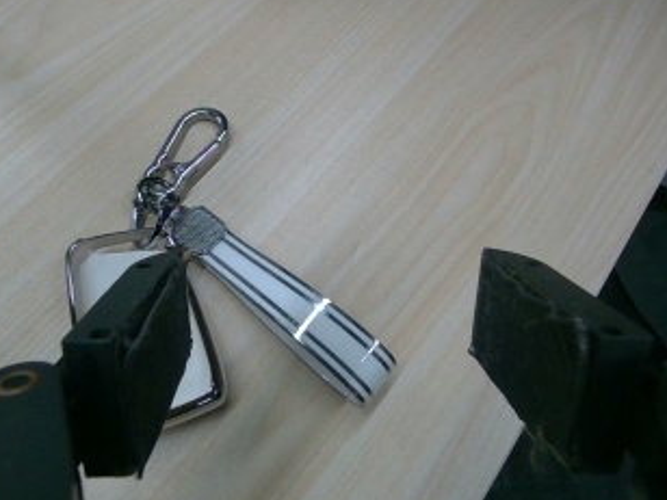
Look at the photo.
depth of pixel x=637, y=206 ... 19.7 cm
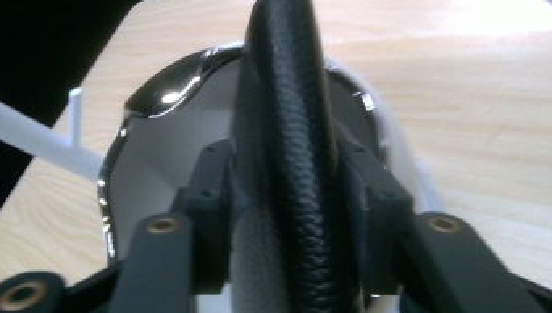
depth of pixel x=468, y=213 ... 17.8 cm
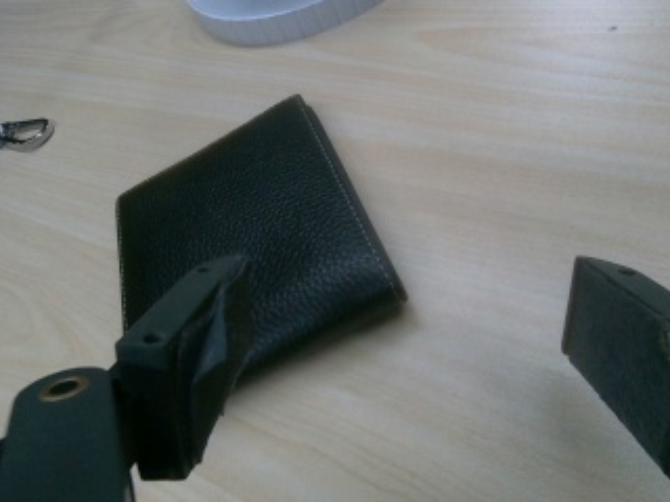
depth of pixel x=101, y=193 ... 24.1 cm
